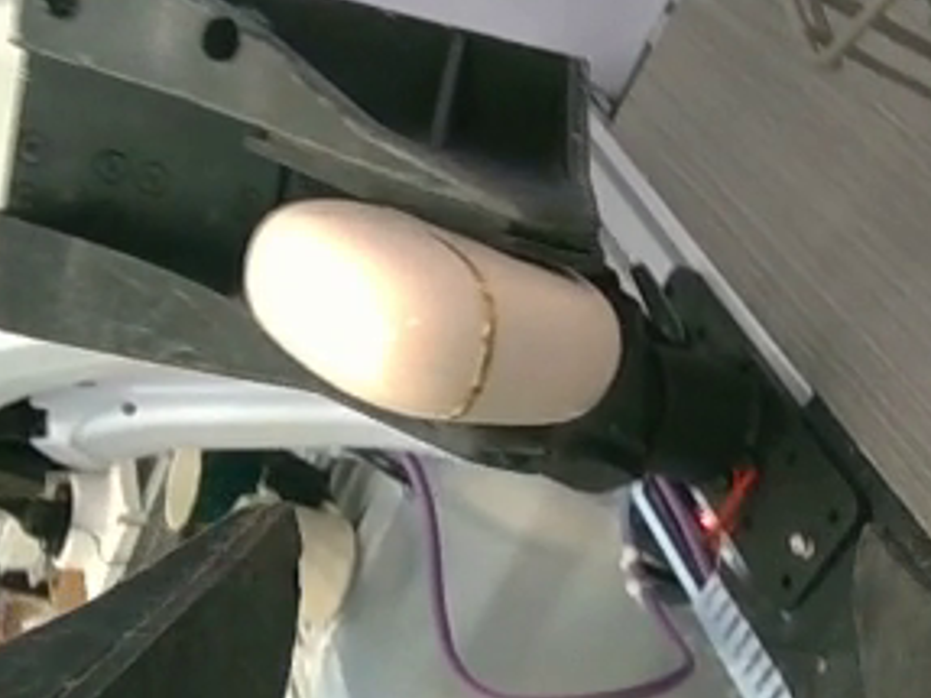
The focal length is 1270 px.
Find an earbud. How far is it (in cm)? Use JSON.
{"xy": [429, 326], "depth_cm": 15.8}
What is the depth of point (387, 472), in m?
0.954
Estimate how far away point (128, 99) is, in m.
0.237
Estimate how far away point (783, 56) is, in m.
0.650
